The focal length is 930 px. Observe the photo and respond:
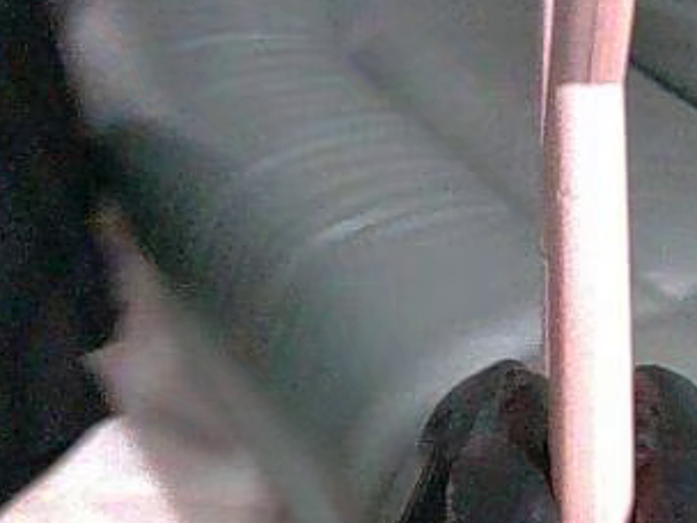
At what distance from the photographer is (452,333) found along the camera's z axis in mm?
550

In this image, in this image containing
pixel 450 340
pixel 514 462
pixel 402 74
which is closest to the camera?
pixel 514 462

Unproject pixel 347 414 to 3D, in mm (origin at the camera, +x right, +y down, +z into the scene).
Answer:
(-1, 91, 557)

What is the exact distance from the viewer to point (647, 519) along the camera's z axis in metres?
0.065

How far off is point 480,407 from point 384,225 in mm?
536

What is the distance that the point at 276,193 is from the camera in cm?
63.7

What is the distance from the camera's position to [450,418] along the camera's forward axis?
0.080 metres

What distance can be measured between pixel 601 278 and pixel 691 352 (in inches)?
21.14

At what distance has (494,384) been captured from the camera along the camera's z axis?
0.083 metres

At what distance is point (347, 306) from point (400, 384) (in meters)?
0.063

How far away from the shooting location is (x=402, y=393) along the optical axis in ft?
1.767

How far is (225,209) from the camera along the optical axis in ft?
2.136

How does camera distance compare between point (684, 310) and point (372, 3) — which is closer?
point (684, 310)

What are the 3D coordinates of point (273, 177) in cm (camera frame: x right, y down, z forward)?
(-4.9, -5.6, 64.6)

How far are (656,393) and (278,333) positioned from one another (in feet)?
1.739

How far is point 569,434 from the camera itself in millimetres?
70

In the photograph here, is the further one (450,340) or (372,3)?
(372,3)

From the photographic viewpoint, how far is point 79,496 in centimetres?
91.4

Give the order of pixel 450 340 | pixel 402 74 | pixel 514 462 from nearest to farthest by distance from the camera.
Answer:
pixel 514 462 < pixel 450 340 < pixel 402 74

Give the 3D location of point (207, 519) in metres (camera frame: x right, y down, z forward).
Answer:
(-0.135, 0.247, 0.897)

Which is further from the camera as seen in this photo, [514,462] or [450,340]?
[450,340]

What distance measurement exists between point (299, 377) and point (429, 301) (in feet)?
0.317
